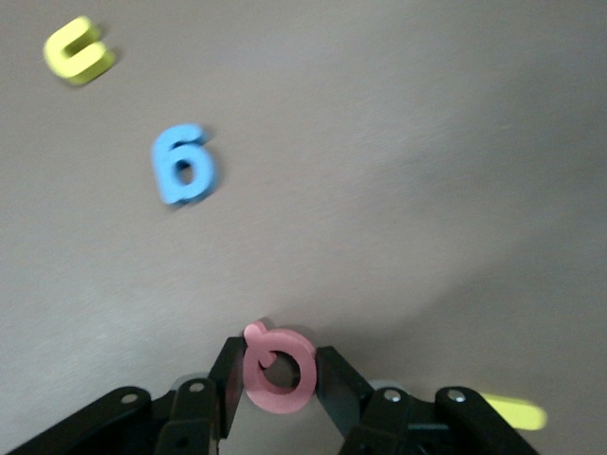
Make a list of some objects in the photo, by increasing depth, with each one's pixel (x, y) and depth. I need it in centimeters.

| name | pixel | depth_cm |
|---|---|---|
| yellow foam piece | [520, 413] | 14.4 |
| yellow foam piece | [75, 53] | 16.9 |

